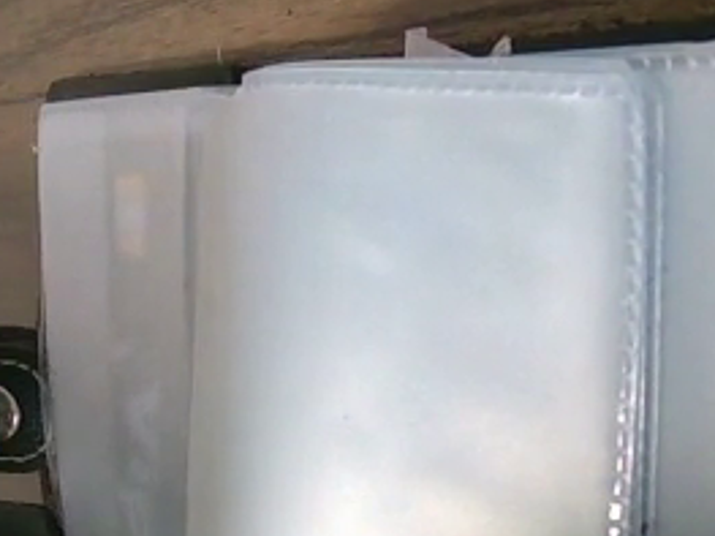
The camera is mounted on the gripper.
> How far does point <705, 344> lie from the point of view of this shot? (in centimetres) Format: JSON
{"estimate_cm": 7.5}
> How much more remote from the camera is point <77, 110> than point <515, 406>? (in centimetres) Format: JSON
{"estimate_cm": 7.1}
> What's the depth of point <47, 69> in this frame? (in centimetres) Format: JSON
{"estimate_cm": 19.6}
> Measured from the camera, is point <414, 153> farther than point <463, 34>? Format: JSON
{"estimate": false}
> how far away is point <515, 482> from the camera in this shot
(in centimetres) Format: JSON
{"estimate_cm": 8.7}
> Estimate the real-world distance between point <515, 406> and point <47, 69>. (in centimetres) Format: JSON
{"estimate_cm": 13.5}
